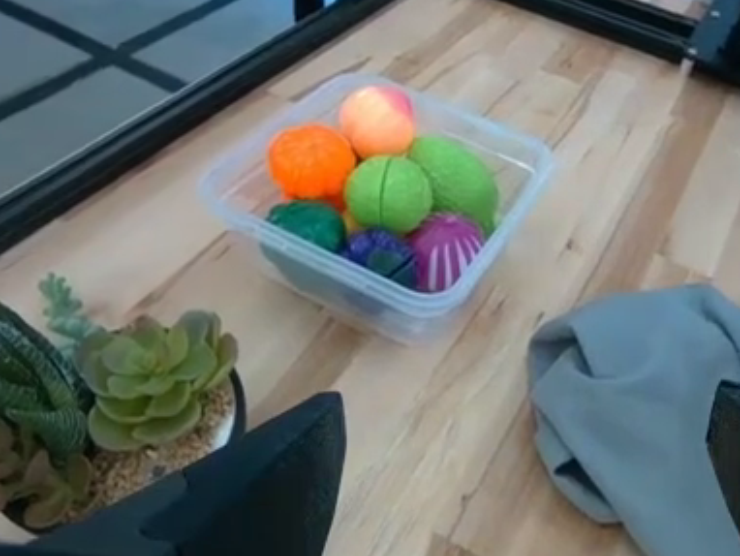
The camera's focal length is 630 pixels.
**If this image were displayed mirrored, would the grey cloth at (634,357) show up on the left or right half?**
left

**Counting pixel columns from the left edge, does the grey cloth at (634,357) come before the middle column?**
no

